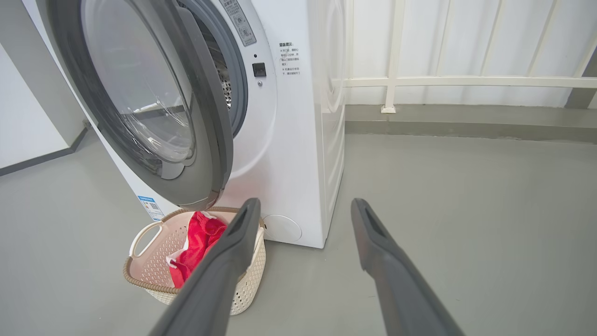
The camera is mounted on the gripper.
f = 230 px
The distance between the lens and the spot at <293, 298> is 20.8 inches.
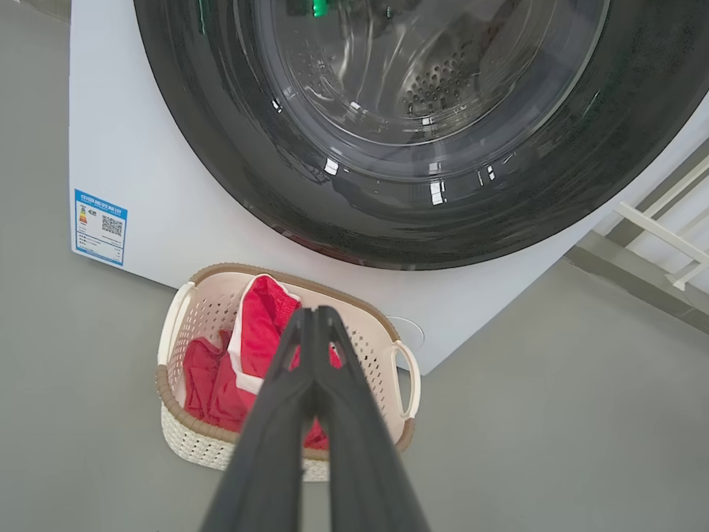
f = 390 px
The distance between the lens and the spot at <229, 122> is 15.4 inches.
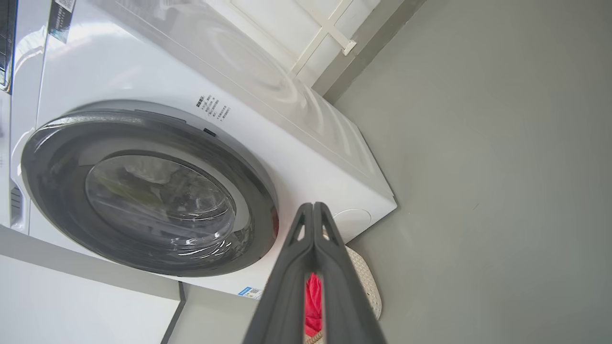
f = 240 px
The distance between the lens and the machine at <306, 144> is 17.3 inches.
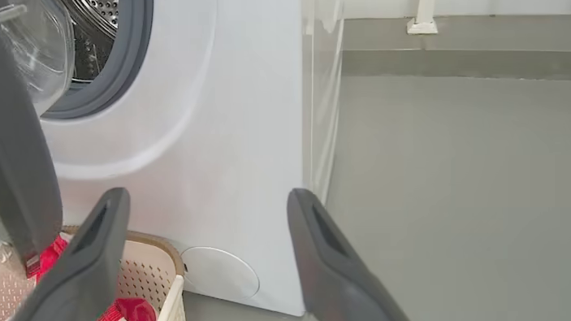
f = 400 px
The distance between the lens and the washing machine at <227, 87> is 13.8 inches.
